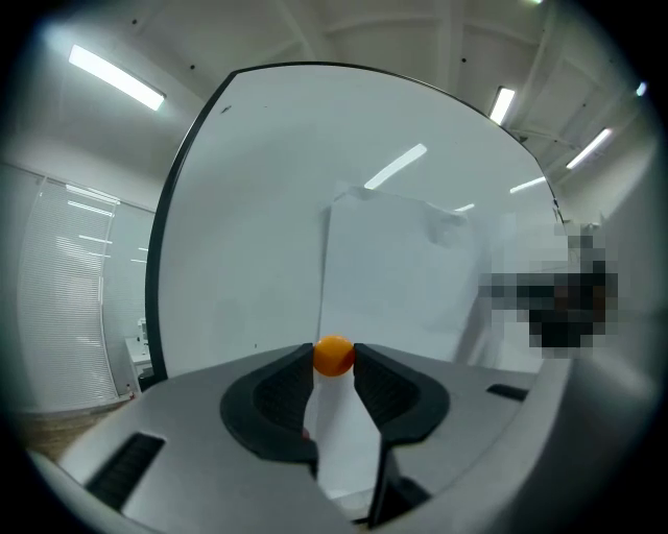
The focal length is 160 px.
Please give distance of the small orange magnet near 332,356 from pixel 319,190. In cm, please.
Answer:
14.4
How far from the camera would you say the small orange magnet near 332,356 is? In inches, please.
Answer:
3.8
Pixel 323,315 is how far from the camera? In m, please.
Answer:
0.126
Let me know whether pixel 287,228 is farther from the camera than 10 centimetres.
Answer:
Yes
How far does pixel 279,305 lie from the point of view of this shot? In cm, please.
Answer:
12.3
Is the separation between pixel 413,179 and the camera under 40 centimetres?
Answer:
Yes
